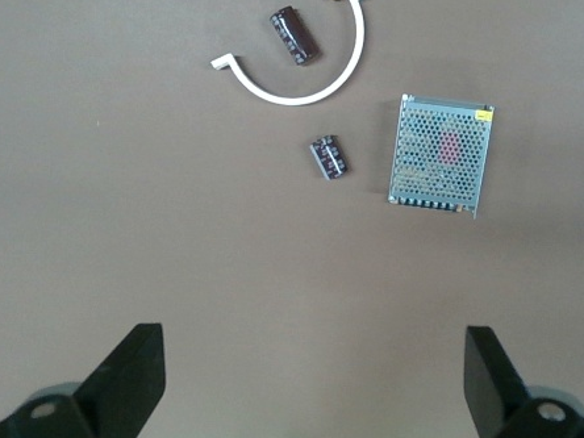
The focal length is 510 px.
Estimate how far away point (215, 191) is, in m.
0.63
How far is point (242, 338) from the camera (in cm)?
66.3
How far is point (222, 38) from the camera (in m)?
0.60
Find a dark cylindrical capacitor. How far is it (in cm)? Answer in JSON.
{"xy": [292, 36], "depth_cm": 56.5}
